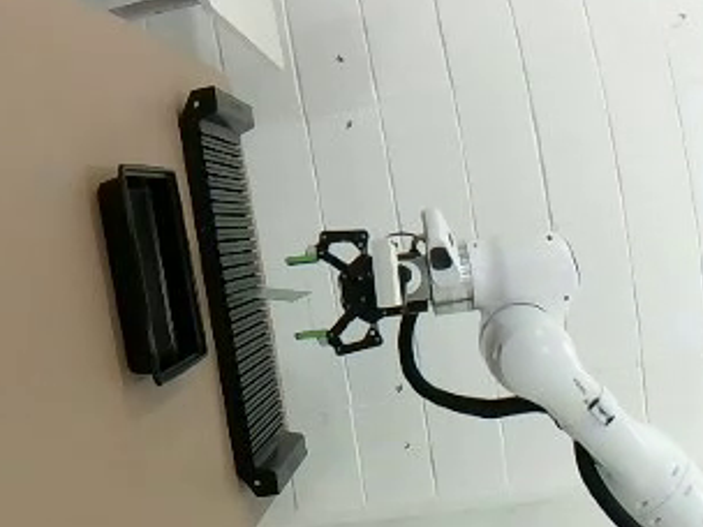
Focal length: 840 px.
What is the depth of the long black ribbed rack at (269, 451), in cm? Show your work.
True size ≈ 47.0 cm
Edge pixels: (210, 90), (275, 493)
Size in pixels = sqrt((275 - 210)^2 + (493 - 90)^2) = 408 px
Distance from the camera = focal length * true size / size in pixels = 840 * 47.0 / 408 = 96.8 cm
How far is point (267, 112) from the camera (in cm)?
208.7
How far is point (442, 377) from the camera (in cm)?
209.4
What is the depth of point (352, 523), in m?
2.188
